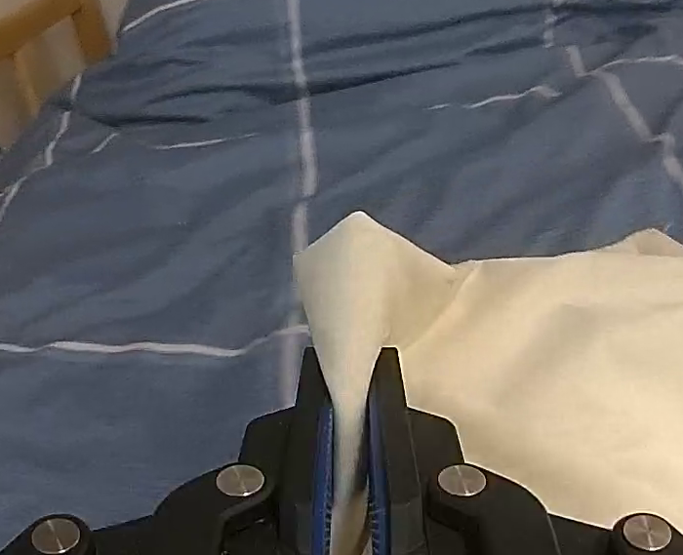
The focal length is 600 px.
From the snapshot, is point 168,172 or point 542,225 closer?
point 542,225

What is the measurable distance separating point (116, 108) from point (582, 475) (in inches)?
27.88

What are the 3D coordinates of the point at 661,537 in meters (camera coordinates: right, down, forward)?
(0.041, 0.035, 0.066)

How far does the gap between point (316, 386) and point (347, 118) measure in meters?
0.543

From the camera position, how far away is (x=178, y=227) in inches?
20.00

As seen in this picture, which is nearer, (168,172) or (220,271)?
(220,271)

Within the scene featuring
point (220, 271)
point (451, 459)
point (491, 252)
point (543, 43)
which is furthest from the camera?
point (543, 43)

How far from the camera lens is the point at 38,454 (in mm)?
346

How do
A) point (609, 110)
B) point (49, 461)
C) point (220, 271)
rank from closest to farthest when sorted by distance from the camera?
point (49, 461) → point (220, 271) → point (609, 110)

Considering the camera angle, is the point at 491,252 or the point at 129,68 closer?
the point at 491,252

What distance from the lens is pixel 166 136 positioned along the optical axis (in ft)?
2.079

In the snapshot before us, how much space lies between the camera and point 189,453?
0.343m

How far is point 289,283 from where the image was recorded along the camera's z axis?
0.440 metres

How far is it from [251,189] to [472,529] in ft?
1.608

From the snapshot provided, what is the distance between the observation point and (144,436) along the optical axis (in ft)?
1.163

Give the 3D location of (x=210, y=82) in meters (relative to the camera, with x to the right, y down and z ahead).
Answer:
(-0.154, -0.225, 0.663)

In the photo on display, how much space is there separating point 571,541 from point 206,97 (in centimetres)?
67.1

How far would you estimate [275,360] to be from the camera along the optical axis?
387 mm

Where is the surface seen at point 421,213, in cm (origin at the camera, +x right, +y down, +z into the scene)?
(6.3, -5.0, 46.8)

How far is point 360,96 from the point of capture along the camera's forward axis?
0.642m

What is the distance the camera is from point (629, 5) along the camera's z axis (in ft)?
2.376

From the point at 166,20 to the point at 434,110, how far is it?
0.343m

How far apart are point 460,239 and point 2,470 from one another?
1.186 ft
